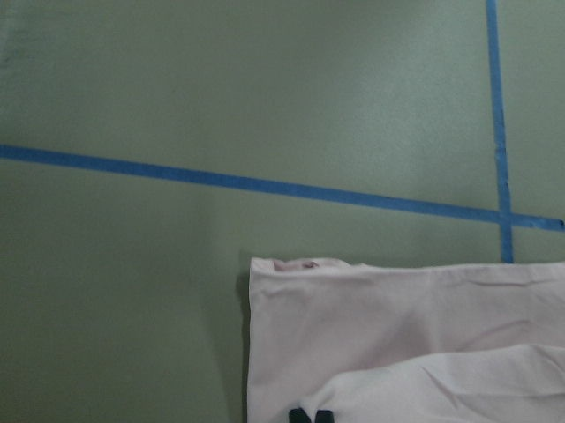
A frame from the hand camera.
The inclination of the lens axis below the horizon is 73 degrees.
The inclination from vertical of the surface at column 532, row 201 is 90 degrees.
